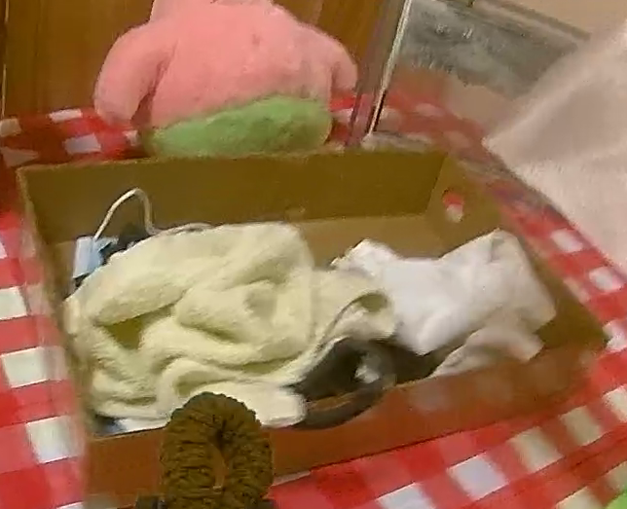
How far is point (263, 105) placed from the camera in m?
0.524

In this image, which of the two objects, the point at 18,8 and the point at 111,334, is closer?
the point at 111,334

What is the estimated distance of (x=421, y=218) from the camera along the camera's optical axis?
614mm

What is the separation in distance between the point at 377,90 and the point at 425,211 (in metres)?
0.122

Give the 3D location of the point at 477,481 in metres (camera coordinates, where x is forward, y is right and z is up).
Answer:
(0.410, 0.100, -0.132)

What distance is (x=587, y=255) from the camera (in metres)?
0.655

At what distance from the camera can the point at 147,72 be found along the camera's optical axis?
50.1 cm

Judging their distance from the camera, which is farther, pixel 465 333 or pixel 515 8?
pixel 515 8

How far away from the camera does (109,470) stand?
30.6cm

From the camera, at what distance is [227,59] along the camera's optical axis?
507mm

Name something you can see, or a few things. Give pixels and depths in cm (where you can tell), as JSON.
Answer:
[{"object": "crumpled white cloth", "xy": [462, 297], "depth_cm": 42.0}, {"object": "cream knitted cloth", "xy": [189, 315], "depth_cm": 34.8}, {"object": "brown cardboard tray", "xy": [434, 178], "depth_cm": 59.7}, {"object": "dark olive-brown fabric scrunchie ring", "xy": [215, 500]}]

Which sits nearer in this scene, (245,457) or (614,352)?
(245,457)

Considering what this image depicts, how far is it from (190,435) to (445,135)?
1.864 feet

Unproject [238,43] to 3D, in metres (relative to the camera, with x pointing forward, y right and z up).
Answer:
(0.509, -0.051, 0.153)

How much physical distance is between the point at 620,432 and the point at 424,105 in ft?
1.093

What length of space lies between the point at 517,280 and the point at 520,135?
0.476 feet

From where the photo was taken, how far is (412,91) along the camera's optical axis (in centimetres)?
64.8

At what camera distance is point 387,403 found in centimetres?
36.5
